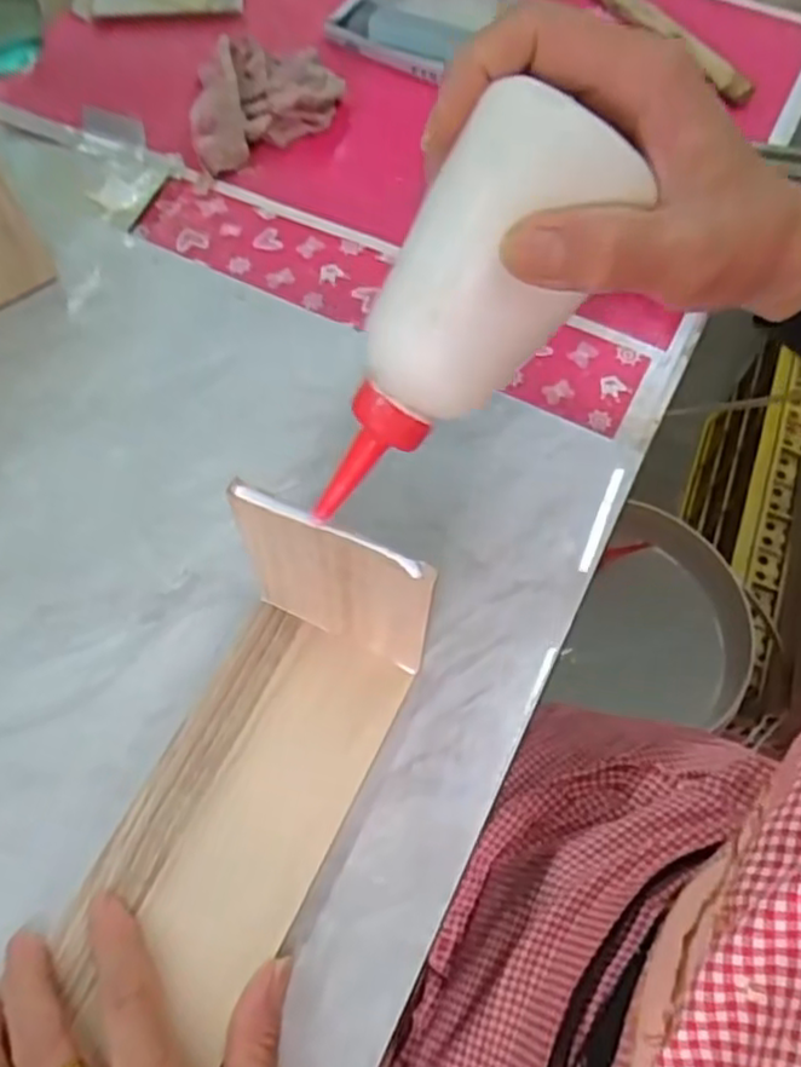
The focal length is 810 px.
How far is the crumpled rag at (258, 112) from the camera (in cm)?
59.7
